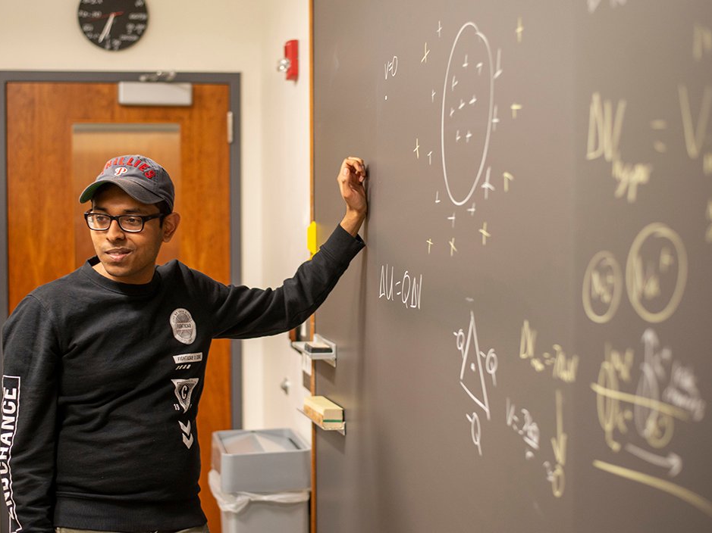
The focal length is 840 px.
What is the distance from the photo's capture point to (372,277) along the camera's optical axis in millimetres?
1750

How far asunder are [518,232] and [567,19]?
0.26m

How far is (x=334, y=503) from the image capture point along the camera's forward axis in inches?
83.9

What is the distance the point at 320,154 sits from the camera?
88.2 inches

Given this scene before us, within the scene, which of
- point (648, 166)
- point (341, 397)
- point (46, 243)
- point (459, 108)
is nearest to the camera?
point (648, 166)

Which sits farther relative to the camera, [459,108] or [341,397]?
[341,397]

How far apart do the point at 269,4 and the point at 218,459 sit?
6.04 ft

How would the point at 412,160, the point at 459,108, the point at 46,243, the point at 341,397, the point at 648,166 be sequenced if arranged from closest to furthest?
the point at 648,166 → the point at 459,108 → the point at 412,160 → the point at 341,397 → the point at 46,243

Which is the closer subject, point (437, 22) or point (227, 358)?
point (437, 22)

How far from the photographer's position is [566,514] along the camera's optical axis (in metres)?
0.93

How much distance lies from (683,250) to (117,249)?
3.79 ft

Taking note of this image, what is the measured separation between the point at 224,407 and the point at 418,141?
99.7 inches

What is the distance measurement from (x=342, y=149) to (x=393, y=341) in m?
0.58

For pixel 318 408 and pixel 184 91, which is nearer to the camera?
pixel 318 408

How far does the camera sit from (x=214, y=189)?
3.69 m

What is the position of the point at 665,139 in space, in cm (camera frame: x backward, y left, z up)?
(-74, -27, 11)

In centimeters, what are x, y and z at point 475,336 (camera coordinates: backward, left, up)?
(-119, -17, -10)

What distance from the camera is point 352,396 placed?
192cm

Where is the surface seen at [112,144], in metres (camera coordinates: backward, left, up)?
(-3.60, 1.04, 0.52)

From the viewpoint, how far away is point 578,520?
90 cm

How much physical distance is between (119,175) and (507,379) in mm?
907

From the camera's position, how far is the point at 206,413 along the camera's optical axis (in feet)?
12.2

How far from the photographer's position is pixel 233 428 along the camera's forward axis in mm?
3707
